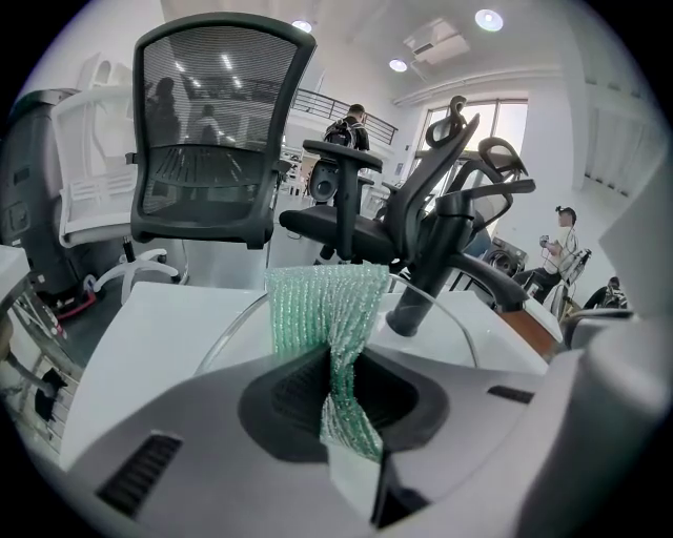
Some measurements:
Out of the spot at column 206, row 311 and the spot at column 443, row 304, the one further from the camera is the spot at column 443, row 304.
Seen from the camera, the spot at column 337, row 224 lies at a depth of 49.4 cm.
In the real scene, the spot at column 443, row 304 and the spot at column 206, row 311 are separated by 38.3 cm, point to point.
The camera is separated from the spot at column 324, row 306 by 9.9 cm.
The spot at column 413, row 145 has a depth from the camera of 421.3 cm.
